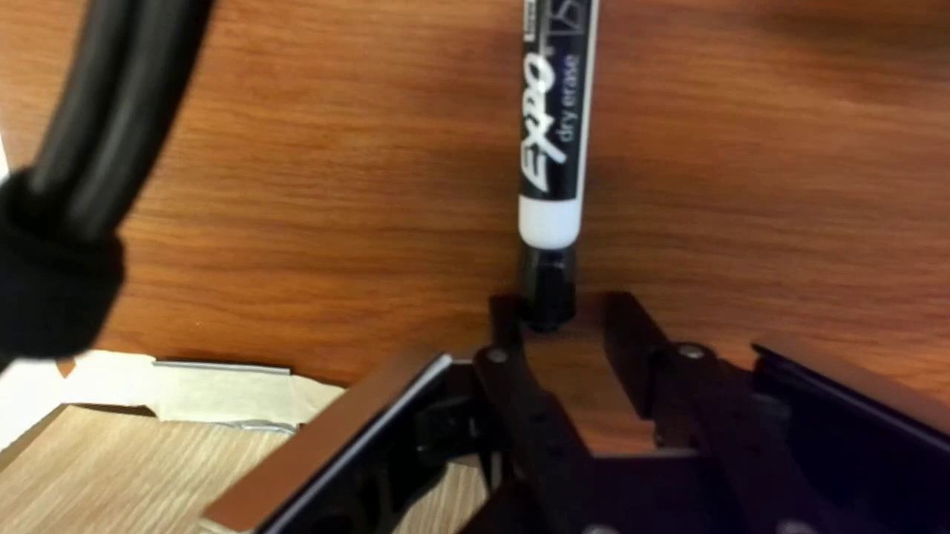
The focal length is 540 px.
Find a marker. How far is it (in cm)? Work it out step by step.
Position in the image: (554, 133)
Edge pixels: (519, 164), (585, 167)
Apparent size = √((585 - 519)² + (167 - 164)²) = 66 px
Physical size ≈ 1.7 cm
Depth = focal length × physical size / apparent size = 540 × 1.7 / 66 = 13.9 cm
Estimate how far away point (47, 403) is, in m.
0.207
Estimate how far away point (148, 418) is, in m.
0.205
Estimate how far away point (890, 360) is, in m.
0.167
